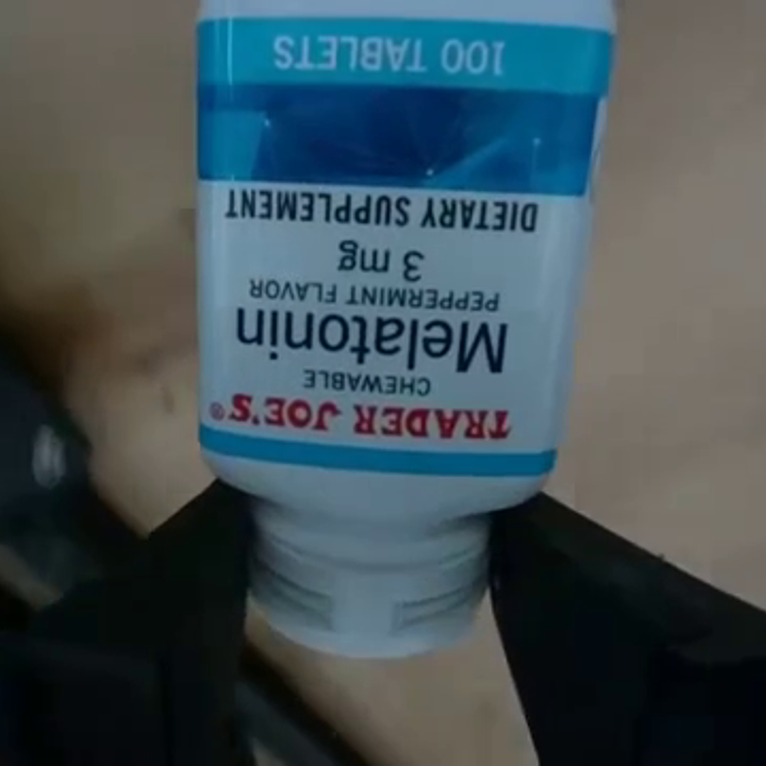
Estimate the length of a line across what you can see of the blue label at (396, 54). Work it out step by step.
True size: about 4.5 cm
Edges: (198, 48), (608, 61)
Size in the image = sqrt((608 - 198)^2 + (61 - 48)^2) = 410 px
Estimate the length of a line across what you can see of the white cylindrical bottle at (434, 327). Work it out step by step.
True size: about 4.5 cm
Edges: (201, 327), (573, 327)
Size in the image = 573 - 201 = 372 px
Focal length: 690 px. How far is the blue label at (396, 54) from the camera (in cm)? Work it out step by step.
Depth = focal length * true size / size in the image = 690 * 4.5 / 410 = 7.6 cm
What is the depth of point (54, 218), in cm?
16.0
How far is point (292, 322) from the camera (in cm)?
8.1
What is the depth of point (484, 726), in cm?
28.4
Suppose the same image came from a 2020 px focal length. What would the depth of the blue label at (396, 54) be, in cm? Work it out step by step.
Depth = focal length * true size / size in the image = 2020 * 4.5 / 410 = 22.2 cm
